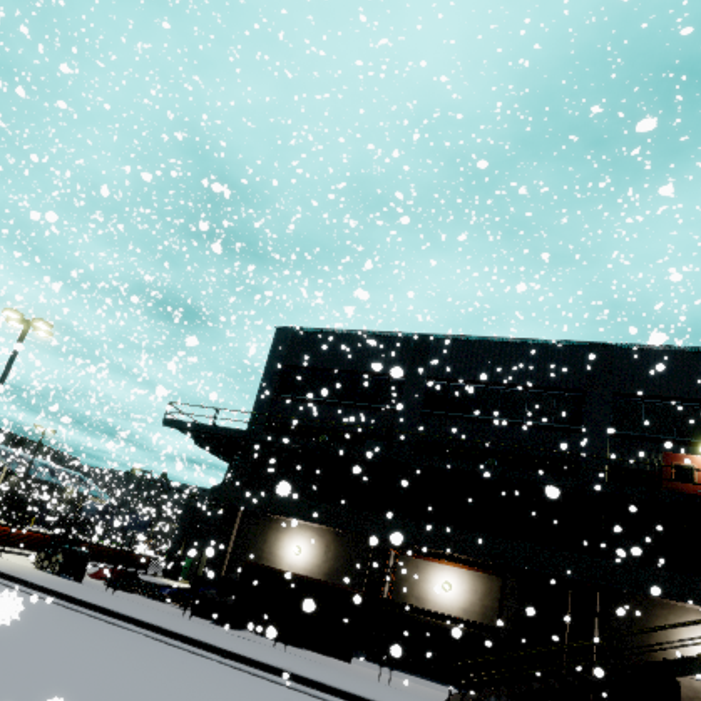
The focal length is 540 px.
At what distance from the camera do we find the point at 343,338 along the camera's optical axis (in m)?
29.3

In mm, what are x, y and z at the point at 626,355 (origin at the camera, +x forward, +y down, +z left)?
(24799, 402, -11986)

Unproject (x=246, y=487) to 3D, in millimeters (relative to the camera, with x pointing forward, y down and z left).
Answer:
(26534, 7138, 5397)

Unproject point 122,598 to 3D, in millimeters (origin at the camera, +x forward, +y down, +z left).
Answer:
(16626, 8318, 7628)

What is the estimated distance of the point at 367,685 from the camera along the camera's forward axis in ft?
42.0

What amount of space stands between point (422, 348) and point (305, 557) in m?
11.7

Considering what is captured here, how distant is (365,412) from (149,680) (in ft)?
61.5

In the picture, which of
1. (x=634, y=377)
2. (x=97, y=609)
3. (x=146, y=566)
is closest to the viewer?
(x=97, y=609)

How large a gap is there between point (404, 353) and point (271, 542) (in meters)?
11.5

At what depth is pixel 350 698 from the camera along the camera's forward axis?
11.2m

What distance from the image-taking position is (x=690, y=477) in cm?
2182

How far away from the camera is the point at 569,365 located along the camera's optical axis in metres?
25.3

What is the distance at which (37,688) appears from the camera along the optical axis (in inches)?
269

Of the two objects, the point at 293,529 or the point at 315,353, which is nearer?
the point at 293,529

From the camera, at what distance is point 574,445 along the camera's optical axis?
2353cm

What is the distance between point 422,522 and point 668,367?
1239 centimetres

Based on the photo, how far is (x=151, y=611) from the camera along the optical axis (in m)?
15.3

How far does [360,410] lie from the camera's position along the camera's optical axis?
88.6 ft

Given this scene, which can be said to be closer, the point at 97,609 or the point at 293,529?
the point at 97,609

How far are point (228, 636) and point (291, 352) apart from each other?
1728 cm

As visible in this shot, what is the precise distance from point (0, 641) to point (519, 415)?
21.4 metres

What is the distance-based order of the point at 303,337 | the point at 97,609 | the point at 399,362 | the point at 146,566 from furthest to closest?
the point at 146,566, the point at 303,337, the point at 399,362, the point at 97,609

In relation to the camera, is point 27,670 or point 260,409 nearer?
point 27,670
